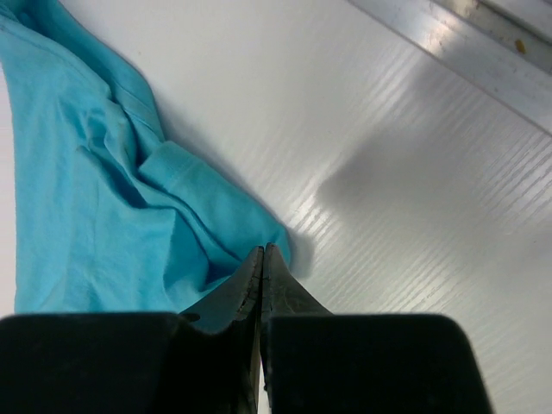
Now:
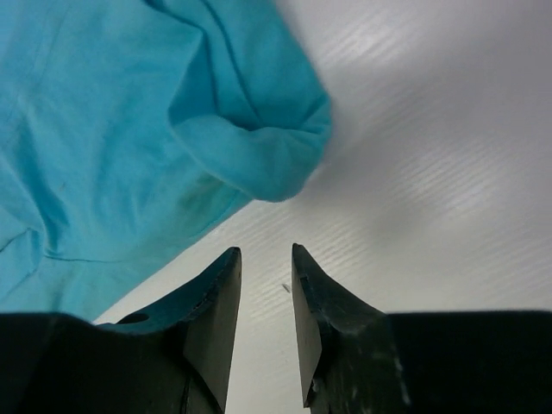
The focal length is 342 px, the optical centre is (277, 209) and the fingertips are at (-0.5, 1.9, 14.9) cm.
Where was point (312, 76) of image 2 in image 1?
[265, 217]
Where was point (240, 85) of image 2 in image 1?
[212, 240]
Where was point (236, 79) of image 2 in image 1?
[208, 237]
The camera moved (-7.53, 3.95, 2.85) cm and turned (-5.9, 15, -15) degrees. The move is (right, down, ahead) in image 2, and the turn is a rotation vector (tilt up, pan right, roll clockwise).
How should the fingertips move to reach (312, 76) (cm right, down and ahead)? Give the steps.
In image 1: (265, 217)
Lens distortion: small
Corrected for the turn = (265, 217) rotated by (5.9, -15, 15) degrees = (176, 166)
Parallax in x = 176 − 312 = -136 px
Pixels from centre = 176 − 277 = -101 px
Depth = (focal length × move right − pixels from centre × move ahead) / parallax = (342 × (-7.53) − (-101) × 2.85) / (-136) = (-2575.26 − (-287.85)) / (-136) = -2287.41 / (-136) = 16.8 cm
Right of the camera = (x − centre x) × depth / focal length = (312 − 277) × 16.8 / 342 = 1.7 cm
Down from the camera = (y − centre y) × depth / focal length = (76 − 209) × 16.8 / 342 = -6.5 cm
From the fingertips = (right, down, depth) − fingertips = (1.7, -6.5, 16.8) − (-0.5, 1.9, 14.9) = (2.2, -8.4, 1.9) cm
Between the fingers? no
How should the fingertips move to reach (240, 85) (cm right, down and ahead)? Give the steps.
In image 1: (212, 240)
Lens distortion: small
Corrected for the turn = (212, 240) rotated by (5.9, -15, 15) degrees = (111, 174)
Parallax in x = 111 − 240 = -129 px
Pixels from centre = 111 − 277 = -166 px
Depth = (focal length × move right − pixels from centre × move ahead) / parallax = (342 × (-7.53) − (-166) × 2.85) / (-129) = (-2575.26 − (-473.1)) / (-129) = -2102.16 / (-129) = 16.3 cm
Right of the camera = (x − centre x) × depth / focal length = (240 − 277) × 16.3 / 342 = -1.8 cm
Down from the camera = (y − centre y) × depth / focal length = (85 − 209) × 16.3 / 342 = -5.9 cm
From the fingertips = (right, down, depth) − fingertips = (-1.8, -5.9, 16.3) − (-0.5, 1.9, 14.9) = (-1.3, -7.8, 1.4) cm
Between the fingers? no
